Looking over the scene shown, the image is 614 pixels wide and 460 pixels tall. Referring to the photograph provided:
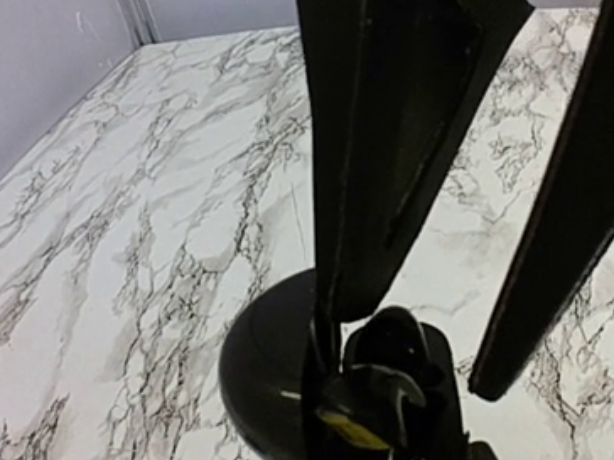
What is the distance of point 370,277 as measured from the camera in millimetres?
97

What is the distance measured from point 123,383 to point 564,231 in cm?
35.0

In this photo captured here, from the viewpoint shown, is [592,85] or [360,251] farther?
[360,251]

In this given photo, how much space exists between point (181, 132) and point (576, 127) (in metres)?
0.567

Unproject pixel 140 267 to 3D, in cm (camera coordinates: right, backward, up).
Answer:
(-13.2, -44.3, -3.1)

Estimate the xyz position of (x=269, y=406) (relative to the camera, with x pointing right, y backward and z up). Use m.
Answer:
(-0.006, -0.079, -0.025)

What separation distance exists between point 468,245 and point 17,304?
0.372m

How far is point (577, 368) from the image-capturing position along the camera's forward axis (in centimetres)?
27.4

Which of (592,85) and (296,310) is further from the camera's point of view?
(296,310)

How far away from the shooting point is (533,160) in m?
0.403

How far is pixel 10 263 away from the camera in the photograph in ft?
1.641

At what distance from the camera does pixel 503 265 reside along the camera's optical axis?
1.119 ft

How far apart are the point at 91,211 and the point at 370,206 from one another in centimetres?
48.7

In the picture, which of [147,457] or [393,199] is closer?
[393,199]

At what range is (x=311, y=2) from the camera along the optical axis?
7.2cm

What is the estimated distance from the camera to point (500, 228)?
365 millimetres

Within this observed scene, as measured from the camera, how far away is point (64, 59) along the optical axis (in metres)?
0.755
